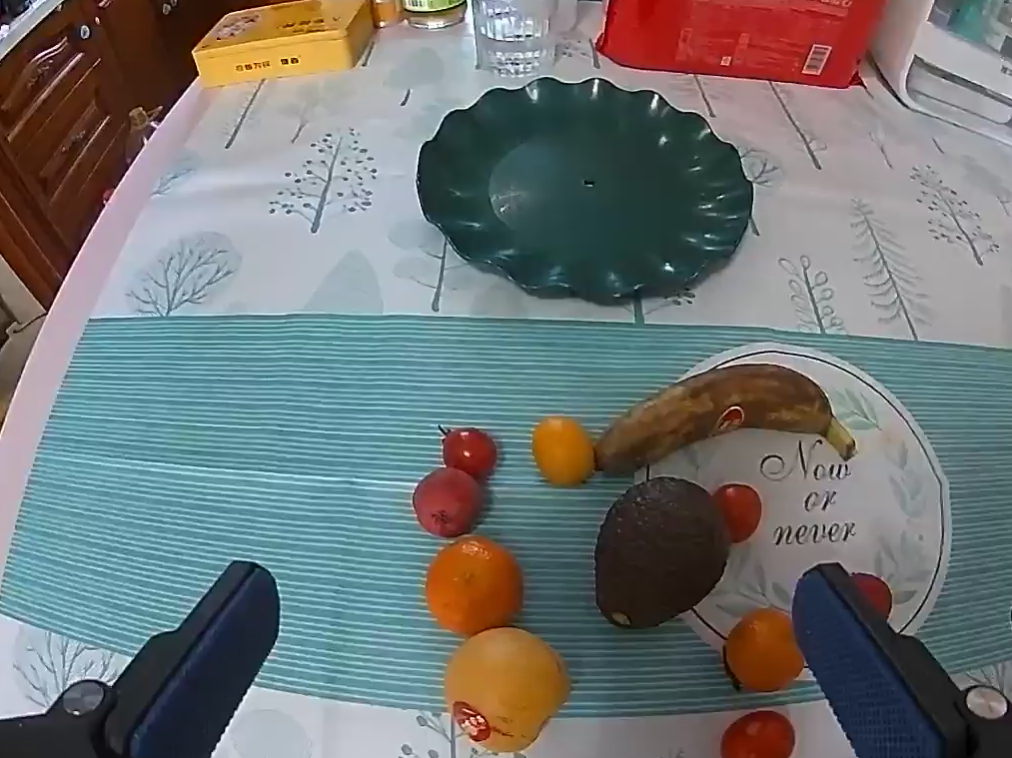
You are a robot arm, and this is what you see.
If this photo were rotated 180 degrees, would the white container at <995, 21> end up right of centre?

No.

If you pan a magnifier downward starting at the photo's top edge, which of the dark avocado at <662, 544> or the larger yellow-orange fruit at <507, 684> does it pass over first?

The dark avocado.

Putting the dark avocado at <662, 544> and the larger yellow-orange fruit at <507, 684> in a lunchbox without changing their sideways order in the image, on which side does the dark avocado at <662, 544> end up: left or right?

Right.

